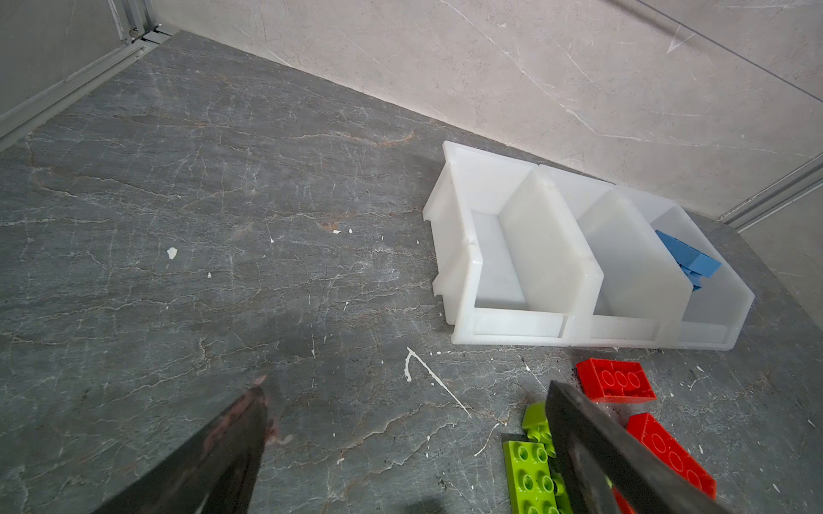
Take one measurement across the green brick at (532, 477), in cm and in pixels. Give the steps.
Actual size ≈ 3.1 cm
Edge pixels: (508, 481), (550, 475)
Size in the image = √((550 − 508)² + (481 − 475)²) = 42 px
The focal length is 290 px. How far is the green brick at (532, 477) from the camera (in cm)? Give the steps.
Distance from the camera = focal length × actual size / size in the image = 290 × 3.1 / 42 = 21.4 cm
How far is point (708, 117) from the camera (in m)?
0.513
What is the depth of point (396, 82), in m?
0.477
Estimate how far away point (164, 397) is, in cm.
17.6
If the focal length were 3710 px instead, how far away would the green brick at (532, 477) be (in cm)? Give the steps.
Distance from the camera = focal length × actual size / size in the image = 3710 × 3.1 / 42 = 273.8 cm
